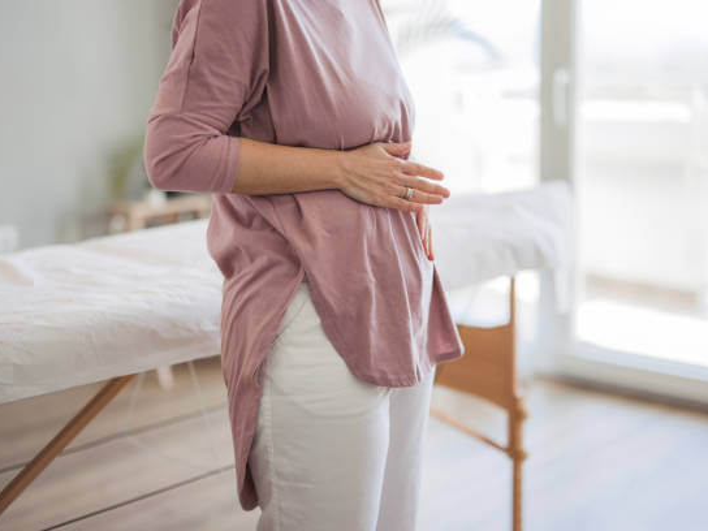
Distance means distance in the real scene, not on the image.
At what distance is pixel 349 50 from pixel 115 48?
7.65ft

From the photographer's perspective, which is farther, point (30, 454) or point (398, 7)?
point (398, 7)

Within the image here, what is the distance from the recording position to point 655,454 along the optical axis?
215 cm

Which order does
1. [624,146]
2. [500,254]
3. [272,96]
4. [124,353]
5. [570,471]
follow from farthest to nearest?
[624,146] → [570,471] → [500,254] → [124,353] → [272,96]

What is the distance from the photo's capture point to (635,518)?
72.6 inches

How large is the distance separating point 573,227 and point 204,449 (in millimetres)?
1318

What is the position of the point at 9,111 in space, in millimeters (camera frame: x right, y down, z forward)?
(-1184, -530, 2768)

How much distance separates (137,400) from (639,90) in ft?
6.10

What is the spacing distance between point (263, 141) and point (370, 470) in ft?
1.35

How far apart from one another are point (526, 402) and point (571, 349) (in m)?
0.27

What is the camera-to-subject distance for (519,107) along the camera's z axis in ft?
8.72

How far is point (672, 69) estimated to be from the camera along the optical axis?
2.40 meters

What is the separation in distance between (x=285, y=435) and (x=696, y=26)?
1955 mm

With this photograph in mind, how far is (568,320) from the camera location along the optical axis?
2618 mm

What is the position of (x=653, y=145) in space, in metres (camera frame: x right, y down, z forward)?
(0.93, -0.37, 2.51)

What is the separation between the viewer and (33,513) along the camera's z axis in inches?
75.4

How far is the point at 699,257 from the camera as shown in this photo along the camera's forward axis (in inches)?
98.8

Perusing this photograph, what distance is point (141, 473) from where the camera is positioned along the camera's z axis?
6.97 feet

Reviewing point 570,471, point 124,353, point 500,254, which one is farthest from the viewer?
point 570,471

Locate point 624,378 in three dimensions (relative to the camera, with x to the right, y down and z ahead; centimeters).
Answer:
(84, 35, 252)

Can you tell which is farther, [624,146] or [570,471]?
[624,146]

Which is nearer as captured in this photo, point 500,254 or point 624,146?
point 500,254

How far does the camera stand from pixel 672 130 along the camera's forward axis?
2457mm
